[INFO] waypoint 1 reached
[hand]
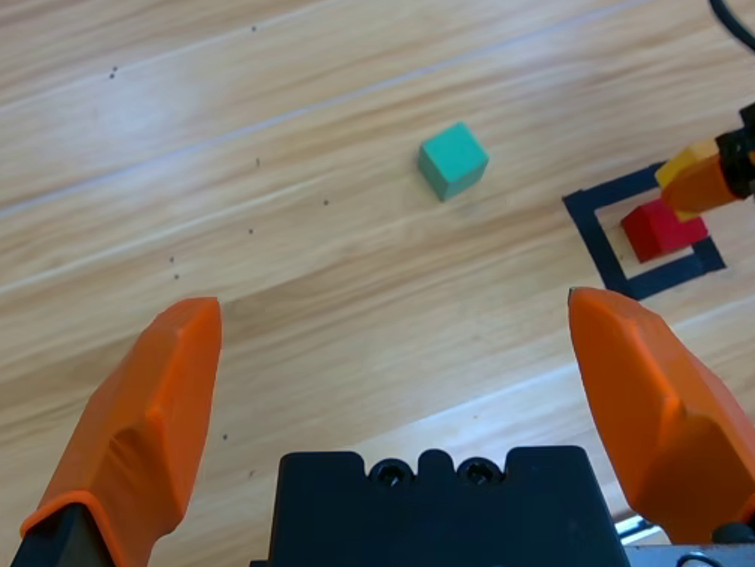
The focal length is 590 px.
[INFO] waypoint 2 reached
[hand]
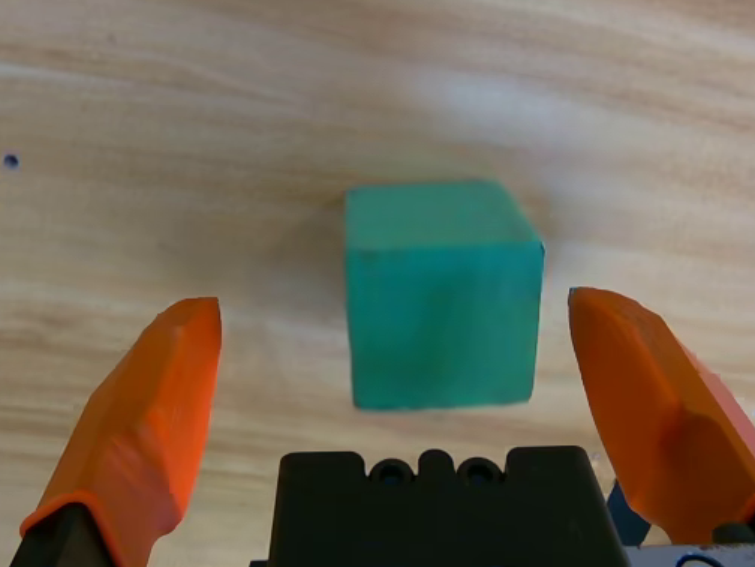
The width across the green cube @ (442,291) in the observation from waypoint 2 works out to 4 centimeters.
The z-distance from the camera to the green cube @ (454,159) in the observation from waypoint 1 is 46 centimeters.
